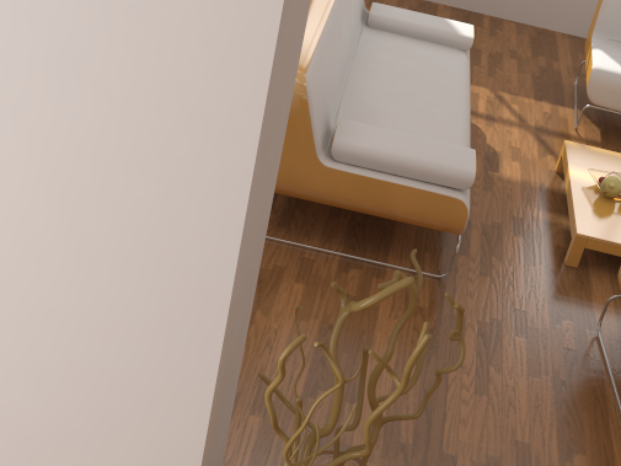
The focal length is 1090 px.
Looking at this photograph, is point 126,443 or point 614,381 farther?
point 614,381

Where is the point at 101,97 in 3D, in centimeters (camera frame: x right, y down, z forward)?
(-30, -19, 157)

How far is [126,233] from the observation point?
167 centimetres

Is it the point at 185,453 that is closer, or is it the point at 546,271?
the point at 185,453

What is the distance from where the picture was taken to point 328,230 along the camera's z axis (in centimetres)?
426

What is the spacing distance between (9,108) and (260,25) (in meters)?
0.40

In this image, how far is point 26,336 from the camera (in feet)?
5.85

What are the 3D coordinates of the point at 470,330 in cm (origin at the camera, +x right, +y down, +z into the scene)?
(56, 34, 381)

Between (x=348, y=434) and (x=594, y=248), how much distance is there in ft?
5.36

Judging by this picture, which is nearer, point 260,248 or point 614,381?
point 260,248

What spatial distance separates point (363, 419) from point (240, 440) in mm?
405

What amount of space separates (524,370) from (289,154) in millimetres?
1124

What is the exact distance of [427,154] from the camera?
158 inches

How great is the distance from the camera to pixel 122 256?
1.69 m

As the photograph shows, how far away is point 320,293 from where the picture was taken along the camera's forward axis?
12.6ft

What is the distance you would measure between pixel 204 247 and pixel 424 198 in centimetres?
236

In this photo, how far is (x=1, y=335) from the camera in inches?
70.4

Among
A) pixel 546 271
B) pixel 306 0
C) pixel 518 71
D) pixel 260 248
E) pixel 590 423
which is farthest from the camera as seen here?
pixel 518 71

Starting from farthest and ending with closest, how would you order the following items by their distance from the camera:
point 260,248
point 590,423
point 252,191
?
point 590,423, point 260,248, point 252,191

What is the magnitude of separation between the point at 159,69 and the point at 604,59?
4.61 metres

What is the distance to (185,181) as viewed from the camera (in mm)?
1612

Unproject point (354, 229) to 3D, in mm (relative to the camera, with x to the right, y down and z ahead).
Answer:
(175, -13, 4312)

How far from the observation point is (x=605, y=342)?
391cm
